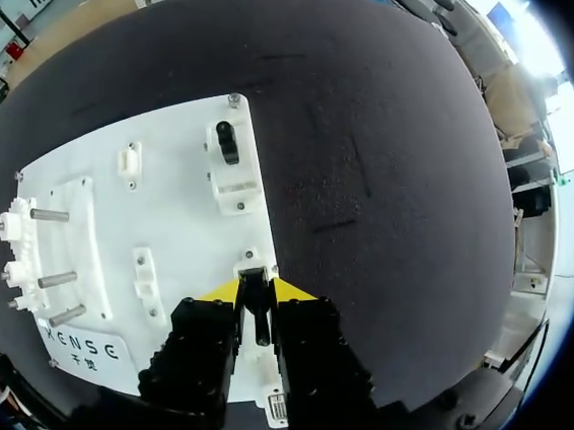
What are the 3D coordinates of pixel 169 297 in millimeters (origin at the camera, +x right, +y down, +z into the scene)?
(-81, 60, 128)

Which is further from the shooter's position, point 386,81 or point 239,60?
point 386,81

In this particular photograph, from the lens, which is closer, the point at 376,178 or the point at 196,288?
the point at 196,288

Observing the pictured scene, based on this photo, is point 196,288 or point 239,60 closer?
point 196,288

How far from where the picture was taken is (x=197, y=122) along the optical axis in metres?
0.138

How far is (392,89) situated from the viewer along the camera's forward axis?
0.598 ft

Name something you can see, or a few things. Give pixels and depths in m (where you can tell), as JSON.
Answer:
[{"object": "white holder", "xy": [235, 188], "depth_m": 0.121}, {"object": "thin dark plug", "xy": [255, 310], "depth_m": 0.095}, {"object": "small white socket block", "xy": [255, 267]}]

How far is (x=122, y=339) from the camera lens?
0.116 m

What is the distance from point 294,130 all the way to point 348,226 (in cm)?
8.6

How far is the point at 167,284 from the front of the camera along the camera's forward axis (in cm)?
12.9

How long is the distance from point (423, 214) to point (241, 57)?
0.740 ft

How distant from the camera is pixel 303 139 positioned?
16.0 cm

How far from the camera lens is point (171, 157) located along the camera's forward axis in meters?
0.133

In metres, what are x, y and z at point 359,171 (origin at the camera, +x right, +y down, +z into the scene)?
(0.060, -0.034, 0.166)

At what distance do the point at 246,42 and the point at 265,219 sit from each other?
17.4 centimetres

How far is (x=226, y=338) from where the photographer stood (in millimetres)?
61

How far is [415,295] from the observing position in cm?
17.2

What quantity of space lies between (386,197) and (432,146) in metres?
0.095
